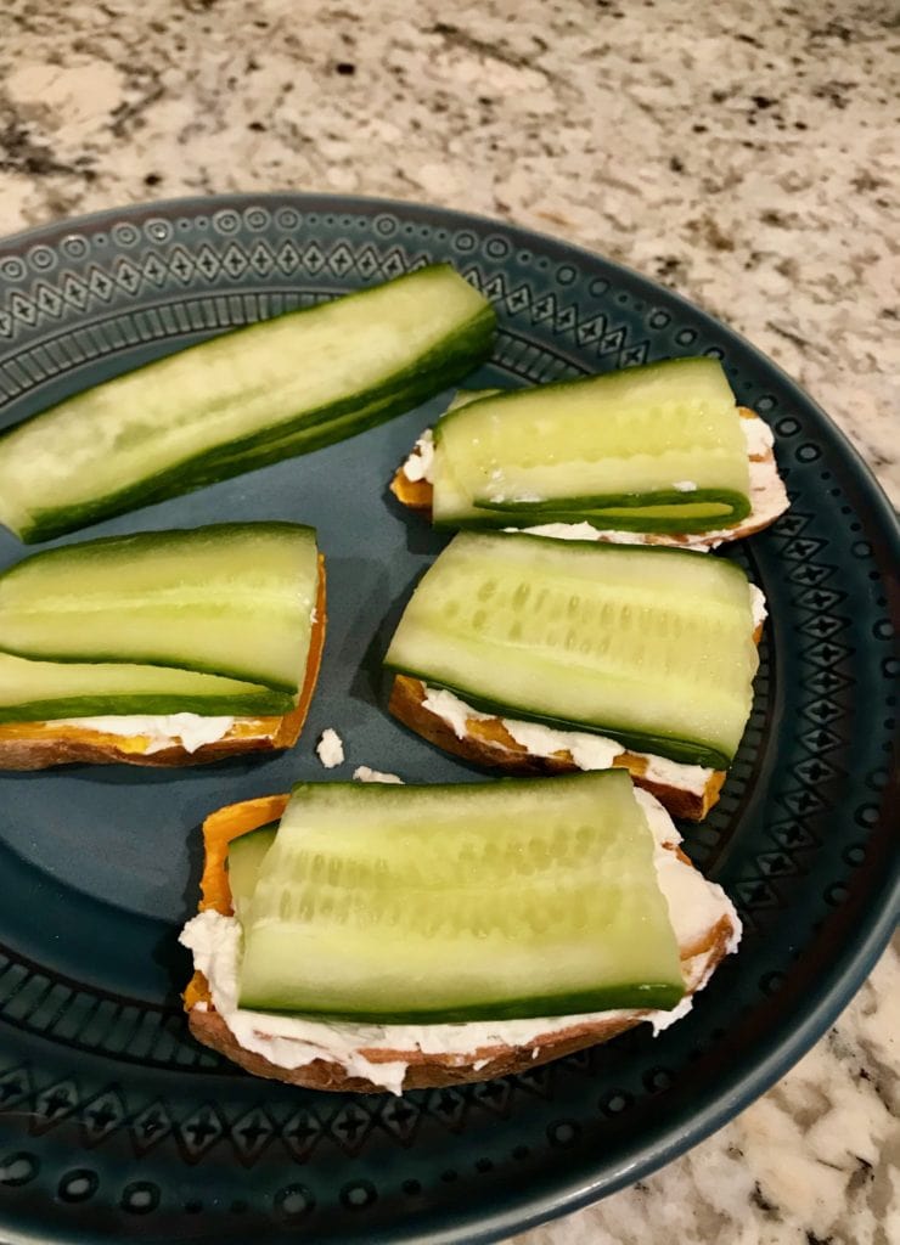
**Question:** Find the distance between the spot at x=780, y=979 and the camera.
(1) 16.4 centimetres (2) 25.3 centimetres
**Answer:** (2) 25.3 centimetres

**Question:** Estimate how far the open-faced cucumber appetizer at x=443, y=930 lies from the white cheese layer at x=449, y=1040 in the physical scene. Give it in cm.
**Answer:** 2.0 centimetres

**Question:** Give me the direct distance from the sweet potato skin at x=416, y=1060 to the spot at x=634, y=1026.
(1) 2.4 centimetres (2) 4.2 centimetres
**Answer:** (2) 4.2 centimetres

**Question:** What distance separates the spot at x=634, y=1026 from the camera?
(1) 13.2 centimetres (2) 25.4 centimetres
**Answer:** (2) 25.4 centimetres

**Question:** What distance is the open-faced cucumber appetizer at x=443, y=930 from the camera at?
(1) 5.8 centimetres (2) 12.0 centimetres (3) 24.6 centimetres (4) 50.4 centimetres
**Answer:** (3) 24.6 centimetres

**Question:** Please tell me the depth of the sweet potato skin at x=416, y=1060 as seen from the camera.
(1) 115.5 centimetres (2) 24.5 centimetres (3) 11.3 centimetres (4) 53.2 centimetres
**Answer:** (2) 24.5 centimetres

